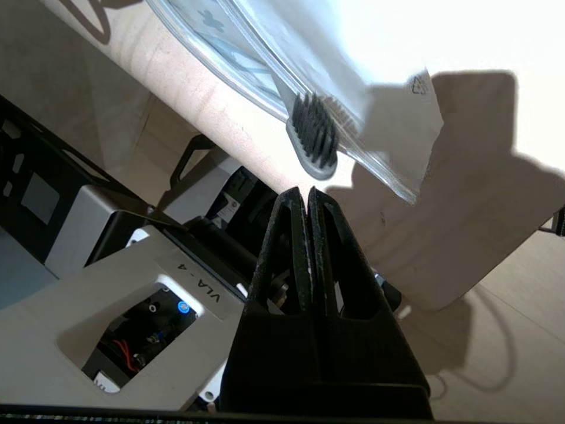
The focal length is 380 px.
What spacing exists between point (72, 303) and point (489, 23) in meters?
0.348

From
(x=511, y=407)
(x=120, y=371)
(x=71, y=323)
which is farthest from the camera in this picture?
(x=511, y=407)

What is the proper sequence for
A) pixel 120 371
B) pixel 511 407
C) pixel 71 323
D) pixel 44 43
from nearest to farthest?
pixel 71 323, pixel 120 371, pixel 511 407, pixel 44 43

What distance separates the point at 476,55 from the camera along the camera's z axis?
0.209 metres

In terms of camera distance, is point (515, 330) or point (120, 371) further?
point (515, 330)

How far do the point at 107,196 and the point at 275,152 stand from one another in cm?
28.3

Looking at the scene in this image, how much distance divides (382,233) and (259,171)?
97 millimetres

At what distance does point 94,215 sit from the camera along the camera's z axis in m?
0.454

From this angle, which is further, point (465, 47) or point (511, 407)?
point (511, 407)

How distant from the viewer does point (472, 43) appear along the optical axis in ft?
0.685

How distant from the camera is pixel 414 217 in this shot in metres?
0.240

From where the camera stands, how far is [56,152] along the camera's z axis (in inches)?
18.41

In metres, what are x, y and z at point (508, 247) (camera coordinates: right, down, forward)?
(0.131, 0.020, 0.225)

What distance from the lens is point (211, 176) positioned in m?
0.895

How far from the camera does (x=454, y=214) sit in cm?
23.1

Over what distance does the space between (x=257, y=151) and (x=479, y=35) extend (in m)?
0.148

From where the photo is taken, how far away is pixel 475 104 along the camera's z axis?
21.5cm

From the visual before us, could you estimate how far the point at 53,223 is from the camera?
0.485m

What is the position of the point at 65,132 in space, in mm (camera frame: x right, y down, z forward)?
(-811, -298, 1393)

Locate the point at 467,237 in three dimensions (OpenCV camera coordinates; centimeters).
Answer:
(11.1, 1.5, 23.1)

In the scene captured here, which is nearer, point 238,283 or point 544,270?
point 238,283

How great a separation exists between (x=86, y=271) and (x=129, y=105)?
1.064 m

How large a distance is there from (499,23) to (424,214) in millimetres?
110
